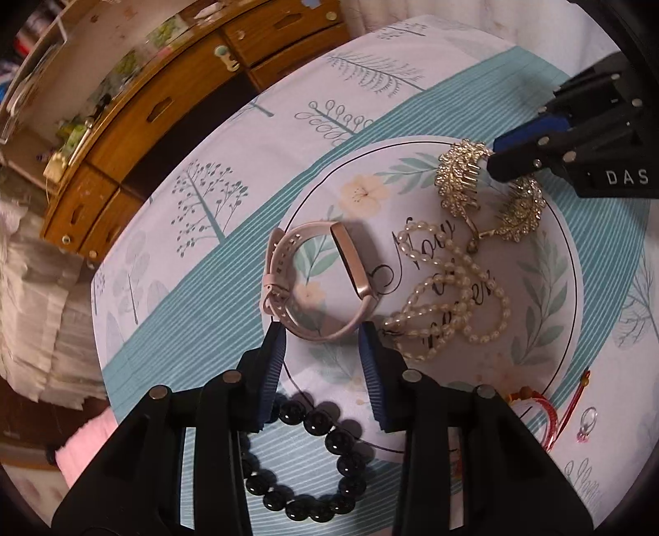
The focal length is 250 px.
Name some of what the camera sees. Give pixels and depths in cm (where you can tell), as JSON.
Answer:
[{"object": "black bead bracelet", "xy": [313, 458]}, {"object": "small pink ring", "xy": [587, 423]}, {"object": "pearl strand", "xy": [449, 297]}, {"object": "red cord bracelet", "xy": [544, 412]}, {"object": "round floral mat", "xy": [544, 297]}, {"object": "pink smartwatch", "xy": [317, 280], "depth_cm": 14.7}]

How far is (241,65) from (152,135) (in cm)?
31.0

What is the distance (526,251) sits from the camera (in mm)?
112

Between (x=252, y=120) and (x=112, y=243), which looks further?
(x=112, y=243)

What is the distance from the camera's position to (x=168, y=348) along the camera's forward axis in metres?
0.167

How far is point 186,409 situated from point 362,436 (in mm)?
93

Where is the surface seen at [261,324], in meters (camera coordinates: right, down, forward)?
(-0.038, 0.039, 0.149)

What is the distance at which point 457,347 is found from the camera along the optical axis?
111mm

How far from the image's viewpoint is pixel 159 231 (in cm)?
21.5

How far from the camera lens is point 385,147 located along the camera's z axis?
16.4 centimetres

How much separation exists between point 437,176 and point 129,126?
0.731 m

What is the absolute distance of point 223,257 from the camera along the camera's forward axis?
17.5cm

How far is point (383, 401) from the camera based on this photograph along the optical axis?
0.065m

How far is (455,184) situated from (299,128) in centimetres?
13.6

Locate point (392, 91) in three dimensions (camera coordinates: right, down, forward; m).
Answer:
(0.061, -0.148, 0.181)

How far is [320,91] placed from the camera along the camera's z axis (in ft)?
0.685

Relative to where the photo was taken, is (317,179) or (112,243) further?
(112,243)

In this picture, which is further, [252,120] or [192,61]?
[192,61]
